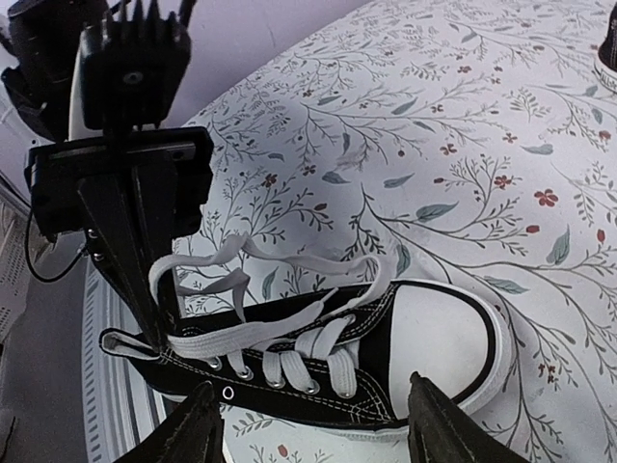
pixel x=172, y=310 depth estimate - 0.125 meters.
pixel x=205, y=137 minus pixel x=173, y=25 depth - 0.088 meters.
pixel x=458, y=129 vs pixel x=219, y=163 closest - Pixel x=458, y=129.
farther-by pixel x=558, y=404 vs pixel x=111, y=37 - 0.049 meters.
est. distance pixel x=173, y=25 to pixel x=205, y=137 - 0.090 meters.
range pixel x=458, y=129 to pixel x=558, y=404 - 0.228 meters.
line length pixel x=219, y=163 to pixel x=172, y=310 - 0.318 meters.
